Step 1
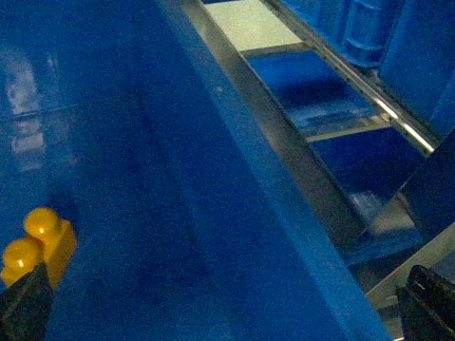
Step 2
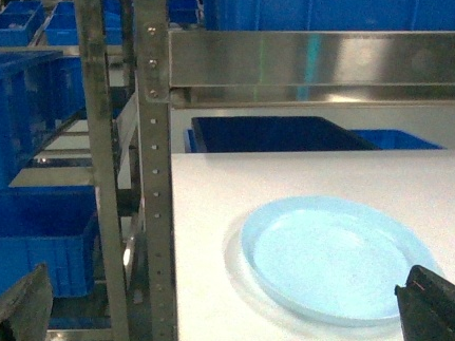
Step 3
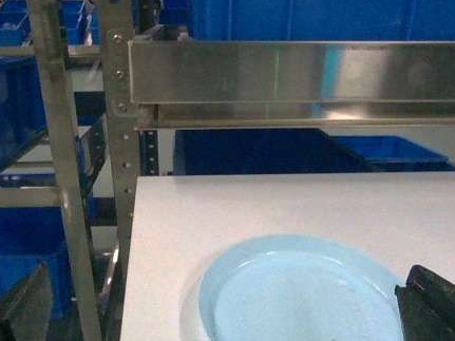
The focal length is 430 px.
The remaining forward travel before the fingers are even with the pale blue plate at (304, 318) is 175 mm.
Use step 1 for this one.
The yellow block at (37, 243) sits 266 mm from the gripper's fingertips.
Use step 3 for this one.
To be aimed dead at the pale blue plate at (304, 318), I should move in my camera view down.
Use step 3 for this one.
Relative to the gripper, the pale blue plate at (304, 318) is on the right.
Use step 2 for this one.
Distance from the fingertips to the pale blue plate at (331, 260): 354 mm.
